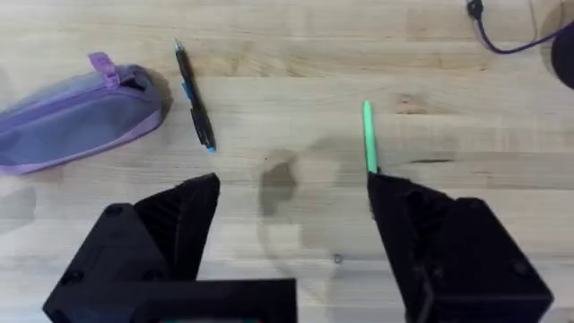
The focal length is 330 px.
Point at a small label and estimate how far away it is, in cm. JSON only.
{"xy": [102, 64], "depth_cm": 32.2}
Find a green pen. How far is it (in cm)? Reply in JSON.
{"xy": [368, 110], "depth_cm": 40.1}
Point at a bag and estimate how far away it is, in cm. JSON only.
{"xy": [96, 111], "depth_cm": 33.1}
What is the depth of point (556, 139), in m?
0.399
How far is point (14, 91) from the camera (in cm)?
41.7
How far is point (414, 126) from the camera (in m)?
0.404
